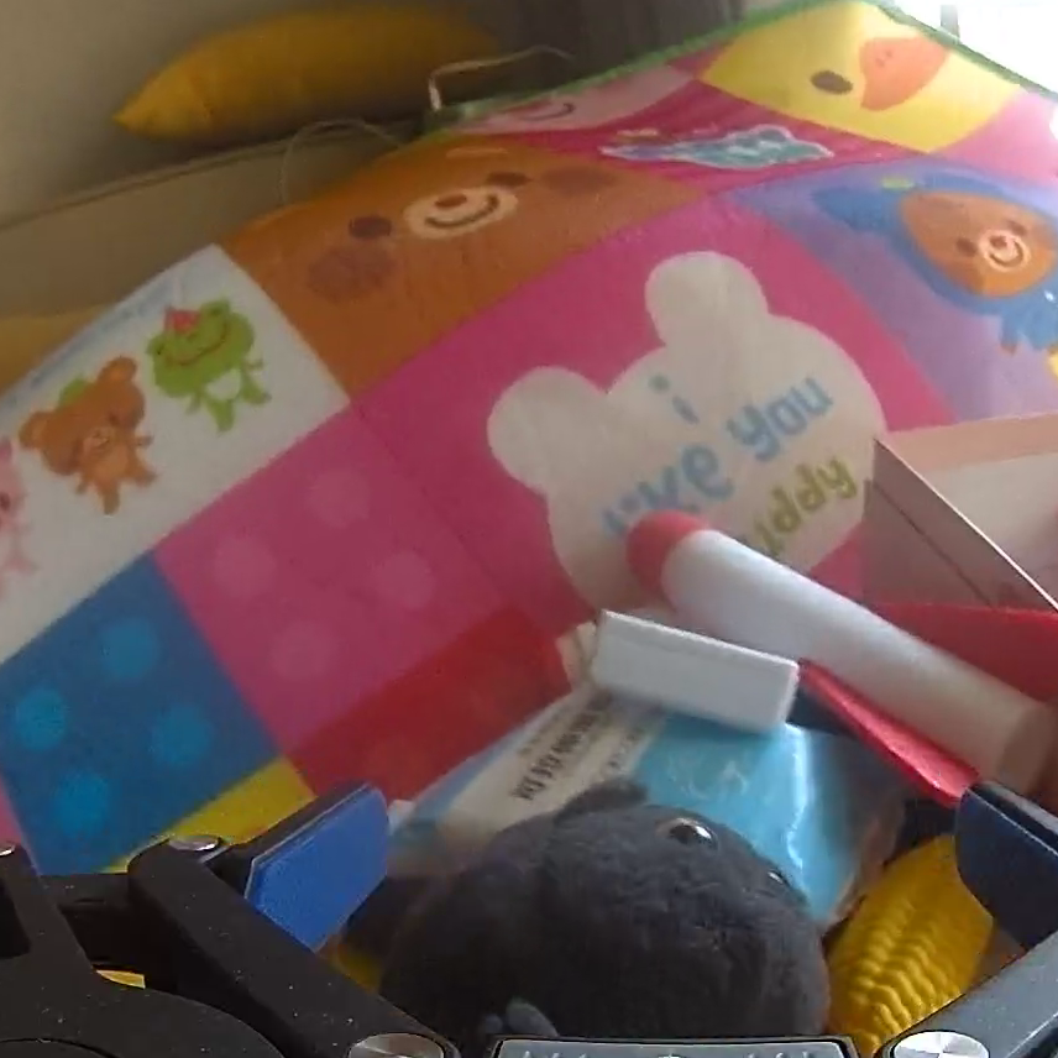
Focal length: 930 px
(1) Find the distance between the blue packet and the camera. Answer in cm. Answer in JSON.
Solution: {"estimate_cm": 19.9}
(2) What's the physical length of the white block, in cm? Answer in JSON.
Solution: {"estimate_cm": 4.7}
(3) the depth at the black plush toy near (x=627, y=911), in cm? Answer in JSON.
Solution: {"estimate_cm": 12.6}
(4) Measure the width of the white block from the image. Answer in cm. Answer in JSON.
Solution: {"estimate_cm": 1.8}
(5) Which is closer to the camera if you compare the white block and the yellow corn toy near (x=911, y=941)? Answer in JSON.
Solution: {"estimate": "yellow corn toy"}
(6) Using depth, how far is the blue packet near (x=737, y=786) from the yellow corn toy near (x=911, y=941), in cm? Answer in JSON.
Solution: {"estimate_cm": 5.1}
